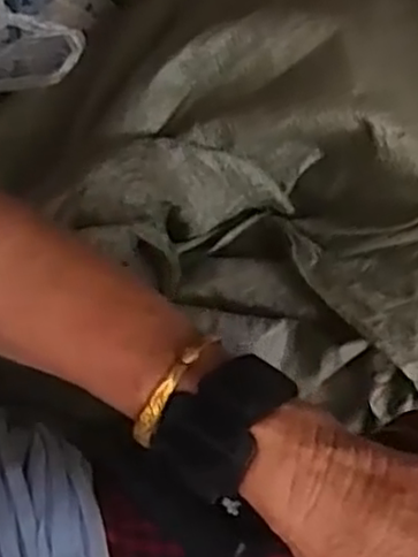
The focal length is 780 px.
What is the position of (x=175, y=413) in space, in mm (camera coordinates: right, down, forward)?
(-13, 50, 289)

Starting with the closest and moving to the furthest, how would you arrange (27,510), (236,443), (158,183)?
1. (236,443)
2. (27,510)
3. (158,183)

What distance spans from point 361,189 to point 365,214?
0.083 feet

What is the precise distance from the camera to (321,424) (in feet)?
0.980

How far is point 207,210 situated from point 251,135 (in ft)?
0.266

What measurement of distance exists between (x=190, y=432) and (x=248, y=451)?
0.022 meters

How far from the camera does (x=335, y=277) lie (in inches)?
27.36

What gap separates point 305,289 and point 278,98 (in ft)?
0.540

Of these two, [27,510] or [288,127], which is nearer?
[27,510]

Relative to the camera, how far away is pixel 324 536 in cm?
27.5

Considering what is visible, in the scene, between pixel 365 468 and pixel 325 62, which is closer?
pixel 365 468

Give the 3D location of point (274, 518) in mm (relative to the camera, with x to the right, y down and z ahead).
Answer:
(22, 84, 283)

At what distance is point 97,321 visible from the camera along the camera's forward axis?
30.4 centimetres

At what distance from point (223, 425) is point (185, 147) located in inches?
16.86

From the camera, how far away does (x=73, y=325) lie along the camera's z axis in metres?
0.306

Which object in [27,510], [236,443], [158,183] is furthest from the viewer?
[158,183]

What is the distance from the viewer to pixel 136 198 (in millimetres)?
633

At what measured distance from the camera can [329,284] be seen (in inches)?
27.07

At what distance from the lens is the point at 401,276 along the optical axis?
73.5 cm

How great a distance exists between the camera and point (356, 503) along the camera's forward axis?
27.6 centimetres

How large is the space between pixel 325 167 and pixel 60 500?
1.466ft

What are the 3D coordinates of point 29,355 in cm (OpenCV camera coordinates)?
(-7.6, 3.2, 32.5)
